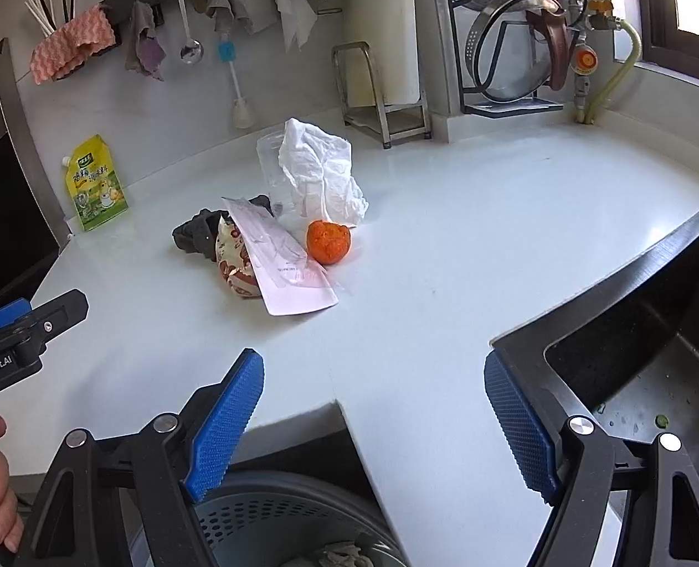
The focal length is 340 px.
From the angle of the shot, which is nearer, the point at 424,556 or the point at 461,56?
the point at 424,556

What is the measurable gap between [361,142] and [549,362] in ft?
1.530

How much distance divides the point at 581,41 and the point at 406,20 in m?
0.325

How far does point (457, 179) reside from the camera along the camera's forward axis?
0.363 m

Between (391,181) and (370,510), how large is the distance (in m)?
0.342

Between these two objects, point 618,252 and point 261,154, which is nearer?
point 618,252

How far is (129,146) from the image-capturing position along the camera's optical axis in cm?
54.5

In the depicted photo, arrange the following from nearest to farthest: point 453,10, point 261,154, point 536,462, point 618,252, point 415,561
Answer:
point 536,462 < point 415,561 < point 618,252 < point 261,154 < point 453,10

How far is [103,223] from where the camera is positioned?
56.8cm

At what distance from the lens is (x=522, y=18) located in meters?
0.283

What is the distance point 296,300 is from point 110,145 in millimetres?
611

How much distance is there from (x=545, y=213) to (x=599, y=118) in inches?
15.51

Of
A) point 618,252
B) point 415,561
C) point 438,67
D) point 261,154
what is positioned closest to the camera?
point 415,561

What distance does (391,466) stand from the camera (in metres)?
0.149

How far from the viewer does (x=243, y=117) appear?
0.586 meters

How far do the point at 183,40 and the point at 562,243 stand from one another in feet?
2.255

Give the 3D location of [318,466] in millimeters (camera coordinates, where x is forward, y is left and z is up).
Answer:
(224, 24, -134)

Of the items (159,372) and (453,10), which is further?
(453,10)

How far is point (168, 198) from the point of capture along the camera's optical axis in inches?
21.80

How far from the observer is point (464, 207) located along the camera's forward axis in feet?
1.028

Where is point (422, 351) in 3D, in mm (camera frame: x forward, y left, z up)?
(199, -43, -41)

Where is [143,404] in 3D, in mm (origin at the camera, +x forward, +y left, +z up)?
(205, 151, -88)

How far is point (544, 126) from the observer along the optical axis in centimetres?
47.4
